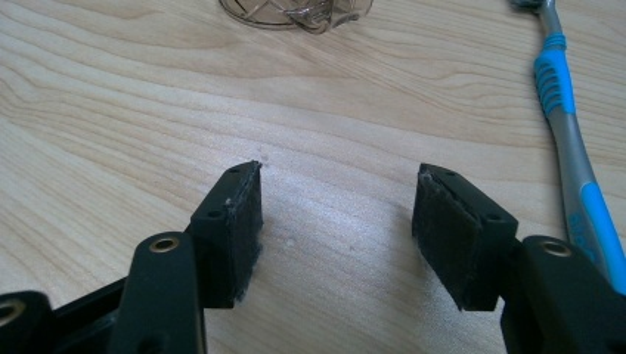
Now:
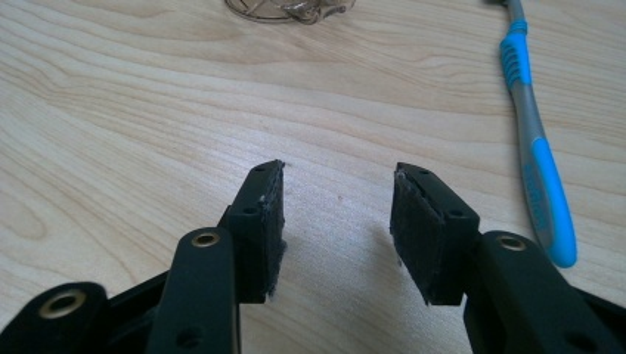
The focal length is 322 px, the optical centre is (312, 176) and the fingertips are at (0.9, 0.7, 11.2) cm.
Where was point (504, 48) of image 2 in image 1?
[540, 67]
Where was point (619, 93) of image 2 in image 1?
out of view
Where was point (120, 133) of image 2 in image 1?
[92, 161]
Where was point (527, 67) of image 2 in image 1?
[570, 92]
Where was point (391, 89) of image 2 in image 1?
[411, 112]
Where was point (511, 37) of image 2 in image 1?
[548, 54]
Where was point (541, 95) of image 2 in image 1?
[583, 123]
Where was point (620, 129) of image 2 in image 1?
out of view
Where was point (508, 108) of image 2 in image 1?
[546, 139]
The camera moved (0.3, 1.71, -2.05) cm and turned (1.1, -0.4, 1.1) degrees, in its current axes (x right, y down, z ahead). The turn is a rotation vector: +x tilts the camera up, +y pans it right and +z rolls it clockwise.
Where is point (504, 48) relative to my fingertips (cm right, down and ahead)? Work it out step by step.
Match in image 1: (540, 67)
Lens distortion: small
With the camera's turn undone = (540, 67) rotated by (-1.1, 0.4, -1.1) degrees = (540, 69)
Disparity in x = 540 - 504 = 36 px
Pixels from centre = 540 - 312 = 228 px
Depth = (focal length * move right - pixels from centre * move ahead) / disparity = (322 * 0.3 - 228 * (-2.05)) / 36 = (96.6 - (-467.4)) / 36 = 564 / 36 = 15.7 cm
Right of the camera ≈ 9.5 cm
Down from the camera ≈ -6.3 cm
From the fingertips = (right, down, depth) - fingertips = (9.5, -6.3, 15.7) - (0.9, 0.7, 11.2) = (8.6, -7.0, 4.5) cm
Would closing now pinch that exact spot? no
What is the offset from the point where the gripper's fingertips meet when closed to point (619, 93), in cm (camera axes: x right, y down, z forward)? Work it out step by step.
Match in image 1: out of view, so can't triangulate
Depth ≈ 15.1 cm
Right of the camera = (x - centre x) * depth / focal length = (619 - 312) * 15.1 / 322 = 14.4 cm
Down from the camera = (y - centre y) * depth / focal length = (93 - 176) * 15.1 / 322 = -3.9 cm
From the fingertips = (right, down, depth) - fingertips = (14.4, -3.9, 15.1) - (0.9, 0.7, 11.2) = (13.5, -4.6, 3.9) cm
Would closing now pinch that exact spot? no
